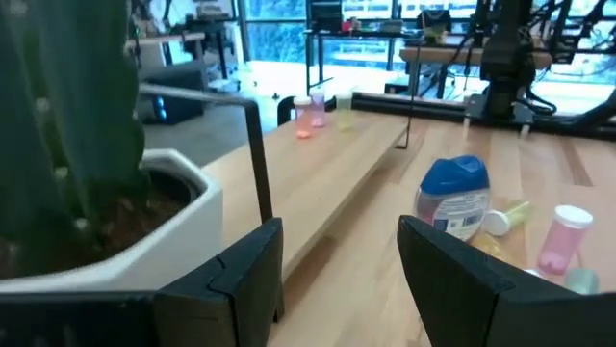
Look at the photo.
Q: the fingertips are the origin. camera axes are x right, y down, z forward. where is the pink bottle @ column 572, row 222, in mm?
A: [214, 20, 156]
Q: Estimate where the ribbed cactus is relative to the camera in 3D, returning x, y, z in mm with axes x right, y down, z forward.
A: [-97, -17, 125]
